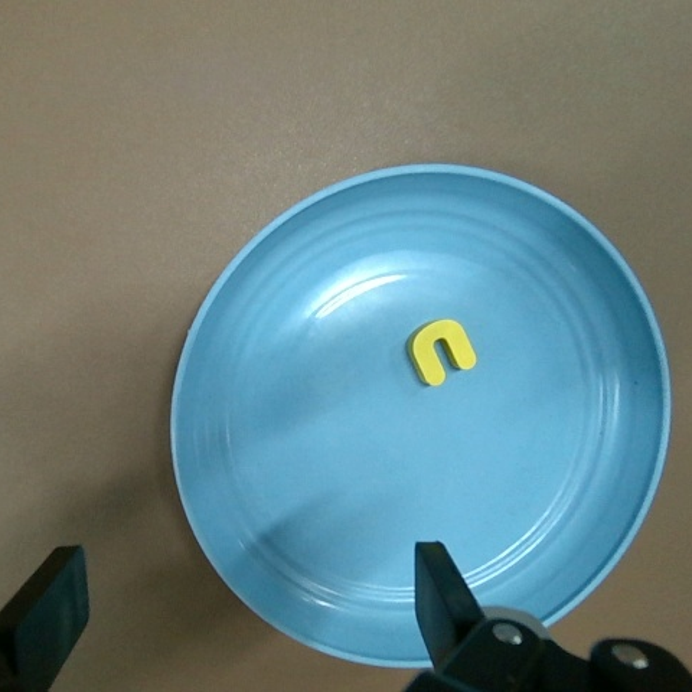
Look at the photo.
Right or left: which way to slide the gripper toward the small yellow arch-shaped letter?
right
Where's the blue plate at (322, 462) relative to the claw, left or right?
right
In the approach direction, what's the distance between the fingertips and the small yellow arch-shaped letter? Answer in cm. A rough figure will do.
6
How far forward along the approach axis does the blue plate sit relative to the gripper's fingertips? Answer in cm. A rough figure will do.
7
